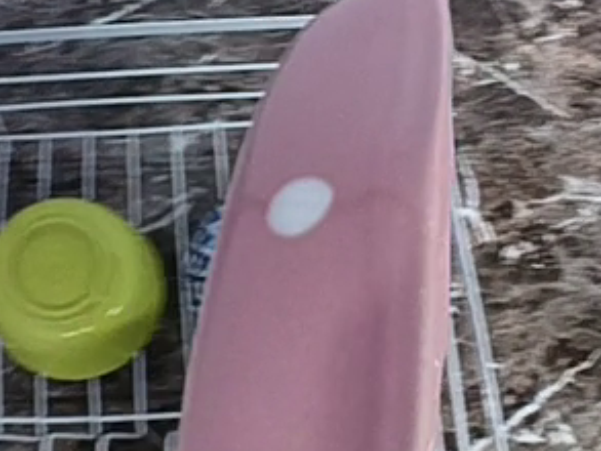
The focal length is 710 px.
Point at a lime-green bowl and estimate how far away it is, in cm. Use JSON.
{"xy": [74, 290], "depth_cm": 36.8}
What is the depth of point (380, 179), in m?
0.067
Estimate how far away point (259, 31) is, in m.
0.547
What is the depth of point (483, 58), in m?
0.547
